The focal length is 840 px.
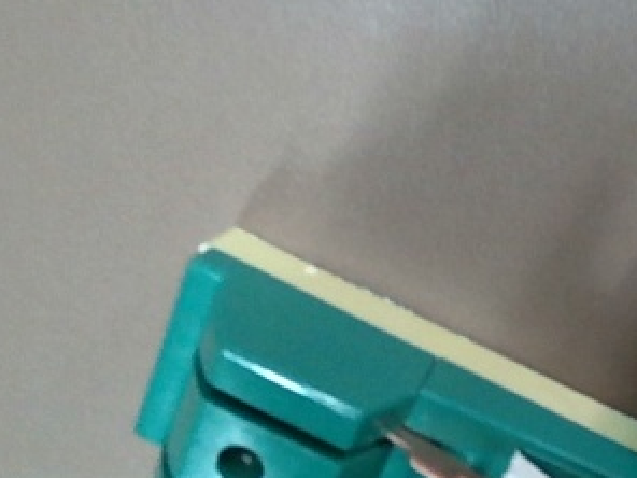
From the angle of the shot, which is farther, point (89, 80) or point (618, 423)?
point (89, 80)

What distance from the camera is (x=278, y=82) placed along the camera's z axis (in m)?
0.176

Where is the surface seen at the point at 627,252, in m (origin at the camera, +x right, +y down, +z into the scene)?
(0.062, 0.003, 0.161)

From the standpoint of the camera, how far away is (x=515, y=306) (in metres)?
0.170

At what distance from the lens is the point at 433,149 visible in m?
0.169

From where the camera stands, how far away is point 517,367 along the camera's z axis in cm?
17.1

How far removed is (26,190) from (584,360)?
0.420 feet

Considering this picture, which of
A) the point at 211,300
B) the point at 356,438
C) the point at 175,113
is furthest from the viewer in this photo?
the point at 175,113

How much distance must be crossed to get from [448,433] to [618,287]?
0.047 metres

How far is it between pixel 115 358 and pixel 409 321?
0.239 ft

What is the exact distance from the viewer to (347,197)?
0.177m

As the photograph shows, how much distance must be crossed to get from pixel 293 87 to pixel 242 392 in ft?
0.215

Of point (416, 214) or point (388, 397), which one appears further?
point (416, 214)

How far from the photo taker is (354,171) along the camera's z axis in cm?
17.5

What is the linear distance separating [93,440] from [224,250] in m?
0.069

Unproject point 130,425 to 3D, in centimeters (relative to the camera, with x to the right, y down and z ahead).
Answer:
(-4.4, 4.5, 20.6)

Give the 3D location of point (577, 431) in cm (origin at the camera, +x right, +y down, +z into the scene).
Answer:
(5.0, 3.7, 15.3)

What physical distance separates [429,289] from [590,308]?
0.112ft

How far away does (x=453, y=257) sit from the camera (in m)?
0.172

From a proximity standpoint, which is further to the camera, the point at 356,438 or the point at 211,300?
the point at 211,300

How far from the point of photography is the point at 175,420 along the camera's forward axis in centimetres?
15.7

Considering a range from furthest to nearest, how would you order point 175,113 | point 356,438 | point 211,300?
point 175,113 → point 211,300 → point 356,438

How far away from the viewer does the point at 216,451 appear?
0.481 ft
